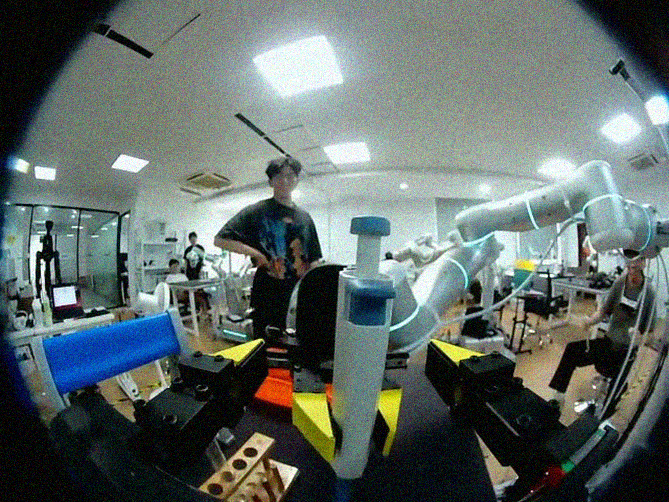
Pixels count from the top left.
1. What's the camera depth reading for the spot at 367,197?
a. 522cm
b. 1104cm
a
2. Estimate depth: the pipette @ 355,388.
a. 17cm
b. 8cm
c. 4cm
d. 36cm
b
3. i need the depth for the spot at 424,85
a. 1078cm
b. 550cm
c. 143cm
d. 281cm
c
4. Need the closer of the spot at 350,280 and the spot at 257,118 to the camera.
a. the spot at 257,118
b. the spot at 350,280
b
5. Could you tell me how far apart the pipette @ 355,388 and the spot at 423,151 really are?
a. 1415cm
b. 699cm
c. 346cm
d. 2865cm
c
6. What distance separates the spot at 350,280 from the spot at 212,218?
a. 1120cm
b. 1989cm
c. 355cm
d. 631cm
d
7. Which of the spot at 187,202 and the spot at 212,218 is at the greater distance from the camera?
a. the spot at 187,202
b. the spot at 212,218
b
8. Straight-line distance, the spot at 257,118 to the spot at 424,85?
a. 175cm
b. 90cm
a
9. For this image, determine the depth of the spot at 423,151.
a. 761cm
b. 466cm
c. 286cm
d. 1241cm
c
